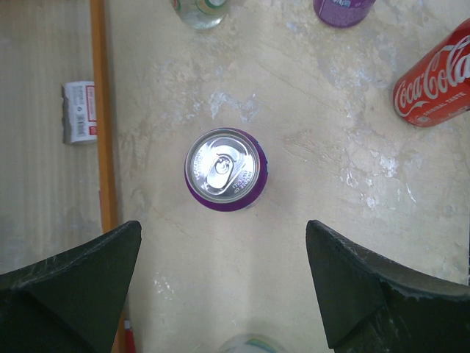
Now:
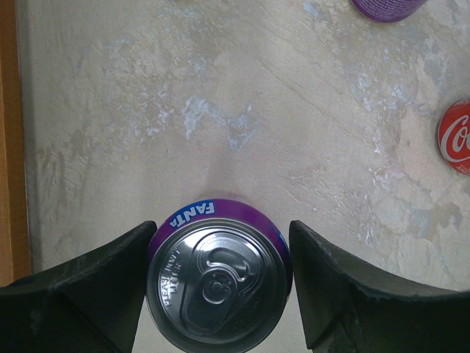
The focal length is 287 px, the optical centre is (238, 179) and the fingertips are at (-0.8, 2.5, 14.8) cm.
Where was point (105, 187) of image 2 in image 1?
[160, 155]
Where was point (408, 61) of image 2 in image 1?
[366, 52]
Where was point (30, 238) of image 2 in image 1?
[116, 192]
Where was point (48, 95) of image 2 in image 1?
[125, 99]
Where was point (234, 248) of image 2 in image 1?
[231, 145]
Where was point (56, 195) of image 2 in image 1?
[130, 162]
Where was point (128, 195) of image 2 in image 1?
[175, 159]
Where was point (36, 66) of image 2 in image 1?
[117, 83]
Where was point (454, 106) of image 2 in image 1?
[401, 77]
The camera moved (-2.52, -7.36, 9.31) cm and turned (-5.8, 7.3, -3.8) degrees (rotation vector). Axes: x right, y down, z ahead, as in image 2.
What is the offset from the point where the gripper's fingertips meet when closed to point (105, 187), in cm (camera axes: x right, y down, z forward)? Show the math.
Match in image 1: (160, 155)
Lens distortion: small
Corrected for the turn = (160, 155) rotated by (5.8, -7.3, 3.8) degrees = (120, 117)
Shift in y = 117 - 187 = -70 px
Pixels from centre = 117 - 179 = -62 px
Depth = (focal length * move down - pixels from centre * move ahead) / shift = (287 * (-7.36) - (-62) * 9.31) / (-70) = (-2112.32 - (-577.22)) / (-70) = -1535.1 / (-70) = 21.9 cm
Right of the camera: about -10.3 cm
Down from the camera: about 0.7 cm
Offset = (right, down, depth) - fingertips = (-10.3, 0.7, 21.9) - (-0.8, 2.5, 14.8) = (-9.5, -1.8, 7.1) cm
Would the fingertips close on that exact spot? no
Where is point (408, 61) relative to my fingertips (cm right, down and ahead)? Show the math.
Match in image 1: (366, 52)
Lens distortion: small
Corrected for the turn = (366, 52) rotated by (5.8, -7.3, 3.8) degrees = (338, 31)
Shift in x = 338 - 408 = -70 px
Pixels from centre = 338 - 238 = 100 px
Depth = (focal length * move right - pixels from centre * move ahead) / shift = (287 * (-2.52) - 100 * 9.31) / (-70) = (-723.24 - 931) / (-70) = -1654.24 / (-70) = 23.6 cm
Right of the camera: about 14.2 cm
Down from the camera: about -9.8 cm
Offset = (right, down, depth) - fingertips = (14.2, -9.8, 23.6) - (-0.8, 2.5, 14.8) = (15.0, -12.3, 8.8) cm
Would the fingertips close on that exact spot? no
